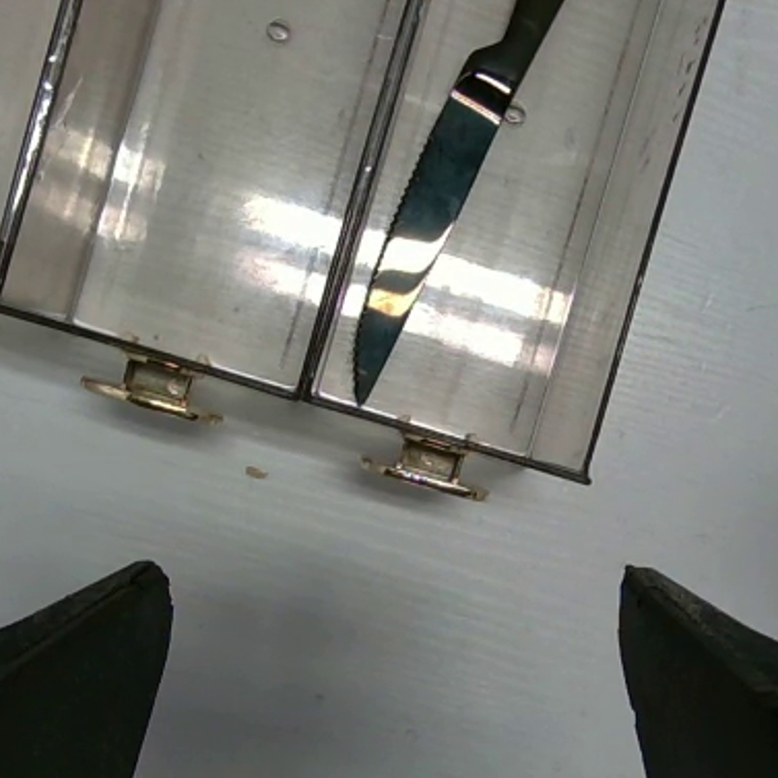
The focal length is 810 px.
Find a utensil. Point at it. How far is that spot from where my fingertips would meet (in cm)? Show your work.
Where the fingertips would meet: pixel (391, 584), depth ≈ 14.9 cm
Utensil: pixel (492, 73), depth ≈ 26.3 cm
Forward = object depth - fingertip depth = 26.3 - 14.9 = 11.4 cm
Right of the fingertips ≈ 2.9 cm
Down from the fingertips ≈ -15.4 cm
Straight-line distance = √(forward² + right² + down²) = √(11.4² + 2.9² + (-15.4)²) = 19.4 cm
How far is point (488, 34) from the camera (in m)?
0.262
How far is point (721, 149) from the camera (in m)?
0.275
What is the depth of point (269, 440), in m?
0.268
